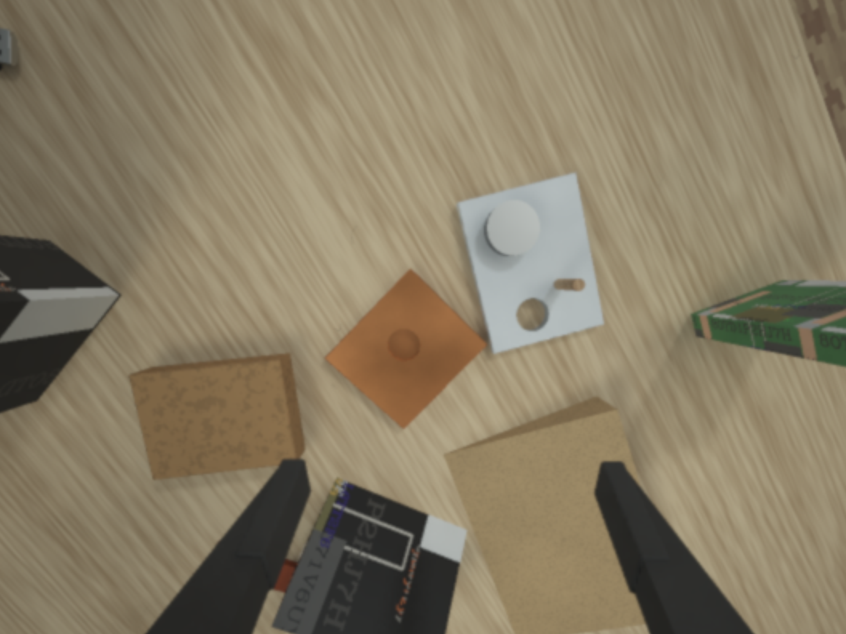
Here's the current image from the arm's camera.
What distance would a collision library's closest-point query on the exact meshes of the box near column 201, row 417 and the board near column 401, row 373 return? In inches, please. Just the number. 0.7
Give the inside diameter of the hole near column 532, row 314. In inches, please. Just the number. 0.7
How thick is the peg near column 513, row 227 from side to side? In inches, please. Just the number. 1.1
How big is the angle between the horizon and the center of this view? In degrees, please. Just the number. 85
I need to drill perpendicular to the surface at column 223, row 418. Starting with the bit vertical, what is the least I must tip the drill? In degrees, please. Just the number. 0
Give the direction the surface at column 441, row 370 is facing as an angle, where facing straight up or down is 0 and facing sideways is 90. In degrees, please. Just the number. 0
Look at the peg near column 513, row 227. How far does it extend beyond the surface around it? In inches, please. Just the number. 0.4
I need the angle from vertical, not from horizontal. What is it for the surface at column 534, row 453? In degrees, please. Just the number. 74
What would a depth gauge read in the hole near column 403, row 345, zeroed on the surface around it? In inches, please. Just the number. 0.2
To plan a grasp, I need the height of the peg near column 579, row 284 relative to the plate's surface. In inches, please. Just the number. 1.2
